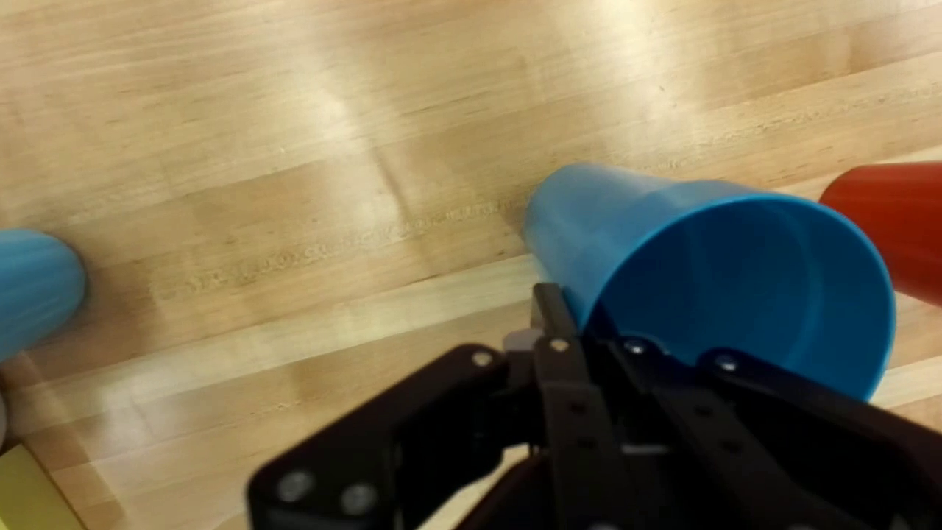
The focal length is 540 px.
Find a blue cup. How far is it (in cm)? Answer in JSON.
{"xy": [40, 266], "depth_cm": 25.8}
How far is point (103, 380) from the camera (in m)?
0.303
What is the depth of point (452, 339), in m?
0.315
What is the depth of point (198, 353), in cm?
30.4
